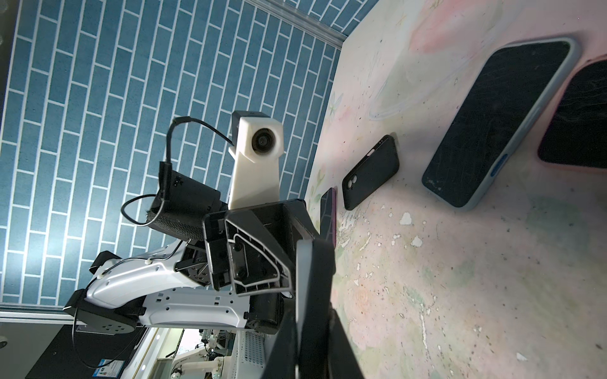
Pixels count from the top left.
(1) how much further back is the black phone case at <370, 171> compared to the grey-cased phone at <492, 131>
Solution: Around 7.6 inches.
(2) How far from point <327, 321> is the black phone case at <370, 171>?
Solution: Around 13.9 inches.
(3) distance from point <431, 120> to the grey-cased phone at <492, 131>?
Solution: Around 3.8 inches.
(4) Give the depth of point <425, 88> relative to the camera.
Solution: Around 12.5 inches.
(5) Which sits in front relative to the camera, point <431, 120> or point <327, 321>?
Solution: Point <327, 321>.
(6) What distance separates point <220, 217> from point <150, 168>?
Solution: Around 25.5 inches.
